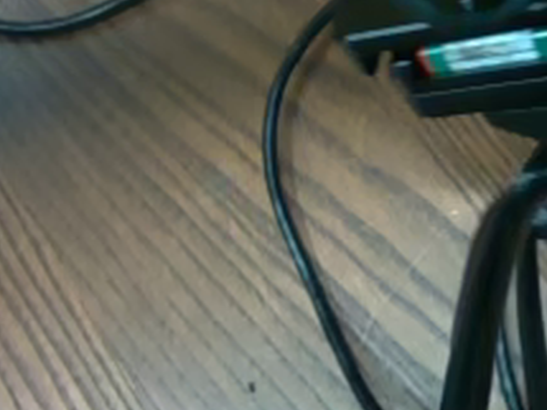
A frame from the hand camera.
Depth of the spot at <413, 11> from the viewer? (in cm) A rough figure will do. 16 cm.
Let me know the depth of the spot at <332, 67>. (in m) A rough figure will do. 0.28 m.
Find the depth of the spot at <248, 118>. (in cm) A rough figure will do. 29 cm.
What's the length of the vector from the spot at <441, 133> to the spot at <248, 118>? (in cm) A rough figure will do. 7 cm.
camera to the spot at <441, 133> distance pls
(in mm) 260 mm.
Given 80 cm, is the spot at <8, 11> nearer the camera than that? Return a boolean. True
